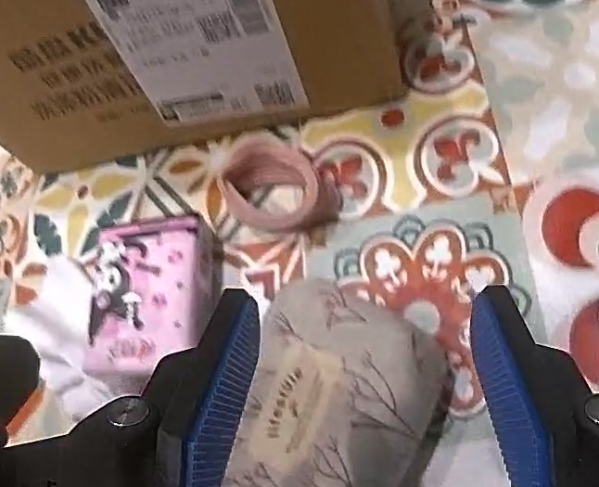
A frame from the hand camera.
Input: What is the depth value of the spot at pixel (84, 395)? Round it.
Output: Roughly 25 cm from the viewpoint.
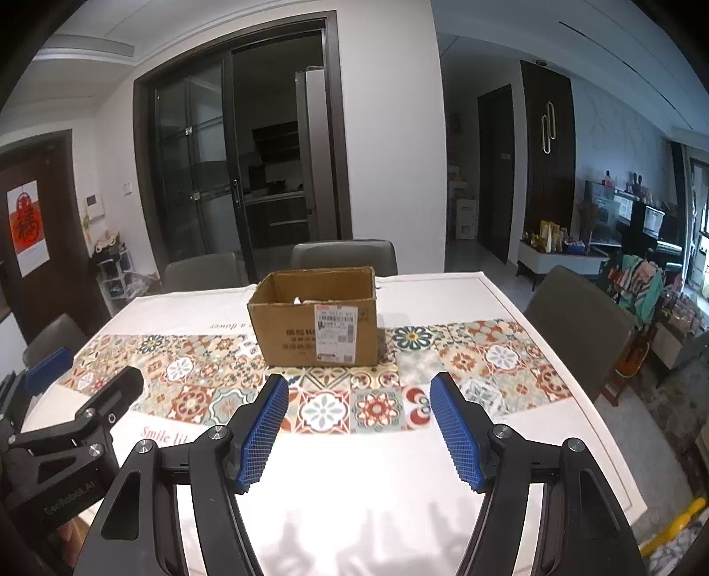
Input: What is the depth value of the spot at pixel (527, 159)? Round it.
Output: Roughly 195 cm from the viewpoint.
